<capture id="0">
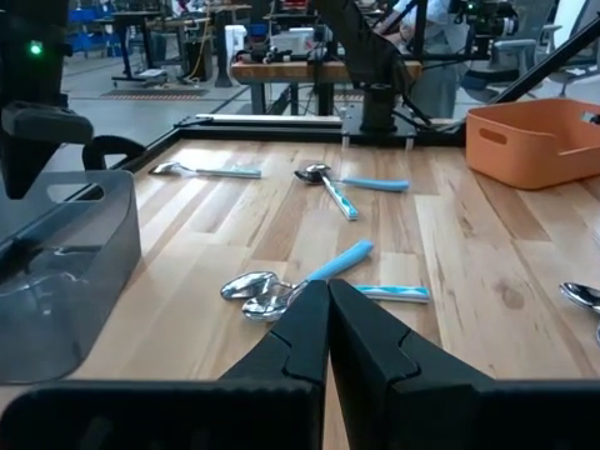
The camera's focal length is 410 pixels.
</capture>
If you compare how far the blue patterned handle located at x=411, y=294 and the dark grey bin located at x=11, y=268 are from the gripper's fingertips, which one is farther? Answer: The dark grey bin.
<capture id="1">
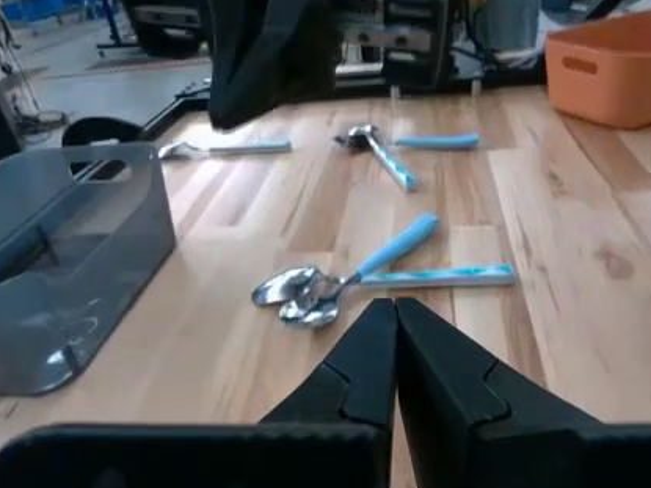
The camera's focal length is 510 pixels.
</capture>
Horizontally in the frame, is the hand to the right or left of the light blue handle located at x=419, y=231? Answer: Left.
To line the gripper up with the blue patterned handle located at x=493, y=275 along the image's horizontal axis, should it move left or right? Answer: Right.
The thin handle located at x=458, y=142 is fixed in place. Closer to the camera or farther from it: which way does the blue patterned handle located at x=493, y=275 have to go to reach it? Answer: Farther.
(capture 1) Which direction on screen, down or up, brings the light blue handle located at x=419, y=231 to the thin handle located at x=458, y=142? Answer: Up.
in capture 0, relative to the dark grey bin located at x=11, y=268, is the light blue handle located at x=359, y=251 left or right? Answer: Right.
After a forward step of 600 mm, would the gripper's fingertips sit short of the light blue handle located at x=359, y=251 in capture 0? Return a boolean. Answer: False
